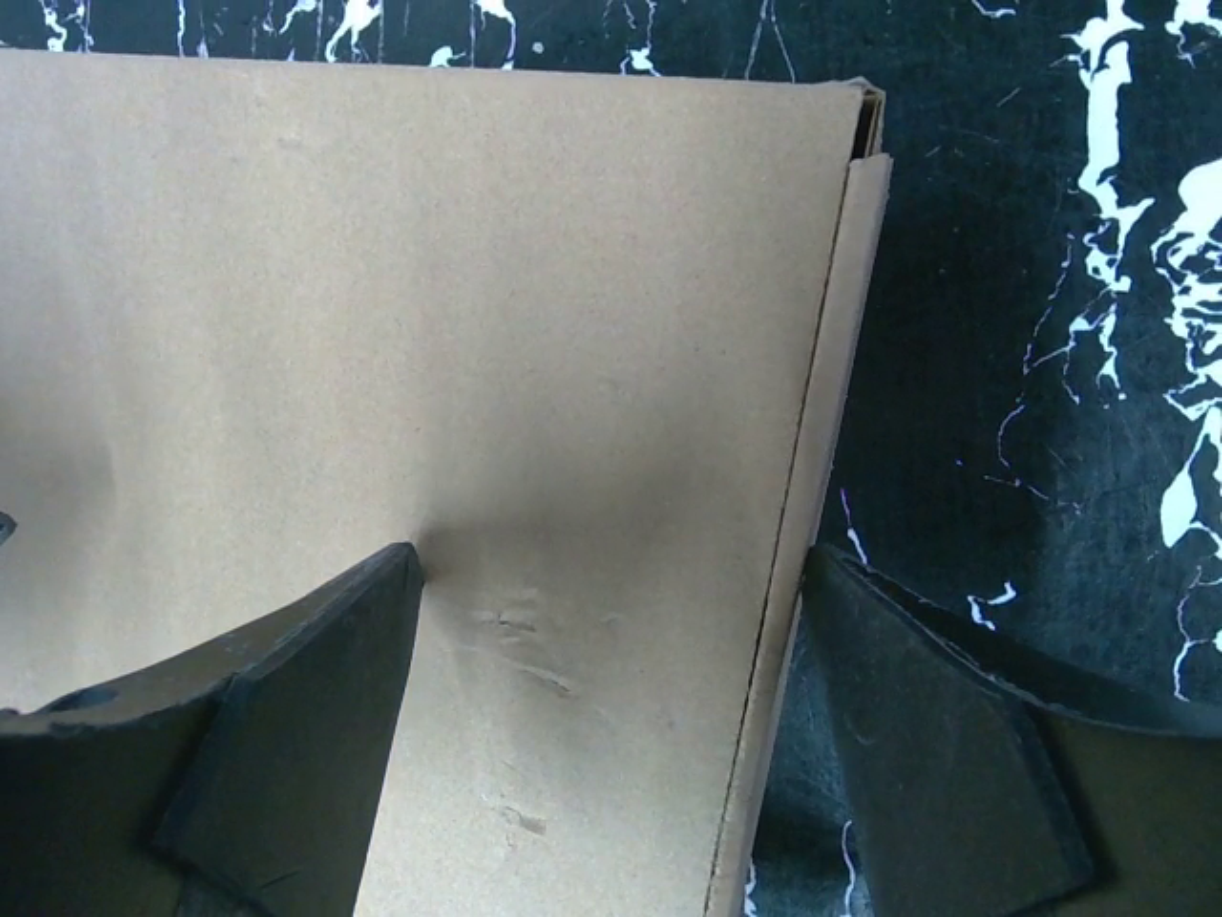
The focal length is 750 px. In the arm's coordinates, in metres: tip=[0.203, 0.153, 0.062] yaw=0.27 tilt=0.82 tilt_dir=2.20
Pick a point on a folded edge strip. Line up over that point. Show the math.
Folded edge strip: at (825, 402)
Spot straight below the gripper: (609, 564)
Gap right in the picture ≈ 0.041 m
Gap up in the picture ≈ 0.032 m
Picture right, in the arm's axes = (cos(yaw), sin(yaw)) = (cos(0.27), sin(0.27)) = (0.964, 0.267)
Picture up, in the arm's axes = (-sin(yaw), cos(yaw)) = (-0.267, 0.964)
Move = gap right × picture right + gap up × picture up = 0.041 × (0.964, 0.267) + 0.032 × (-0.267, 0.964) = (0.031, 0.042) m
New position = tip + move = (0.203, 0.153) + (0.031, 0.042) = (0.234, 0.195) m
Distance to move = √(0.031² + 0.042²) = 0.052 m
Lined up already (within 0.02 m)? 0.052 ≥ 0.02, so no
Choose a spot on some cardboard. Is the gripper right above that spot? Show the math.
Cardboard: at (384, 287)
Spot straight below the gripper: (609, 564)
Gap right in the picture ≈ -0.043 m
Gap up in the picture ≈ 0.055 m
Picture right, in the arm's axes = (cos(yaw), sin(yaw)) = (cos(0.27), sin(0.27)) = (0.964, 0.267)
Picture up, in the arm's axes = (-sin(yaw), cos(yaw)) = (-0.267, 0.964)
Move = gap right × picture right + gap up × picture up = -0.043 × (0.964, 0.267) + 0.055 × (-0.267, 0.964) = (-0.056, 0.042) m
New position = tip + move = (0.203, 0.153) + (-0.056, 0.042) = (0.147, 0.195) m
Distance to move = √((-0.056)² + 0.042²) = 0.070 m
Lined up (within 0.02 m)? 0.070 ≥ 0.02, so no
